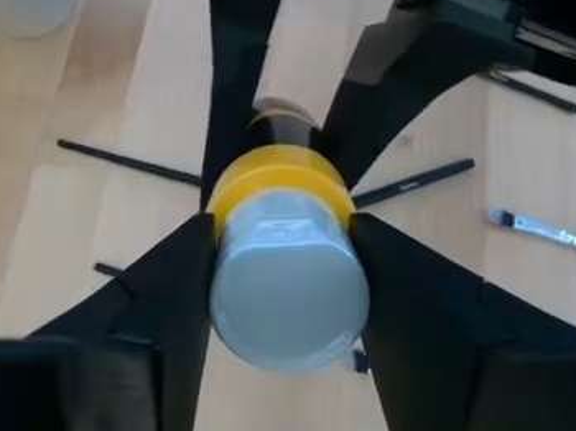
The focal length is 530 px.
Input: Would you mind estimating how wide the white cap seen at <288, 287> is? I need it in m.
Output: 0.025 meters
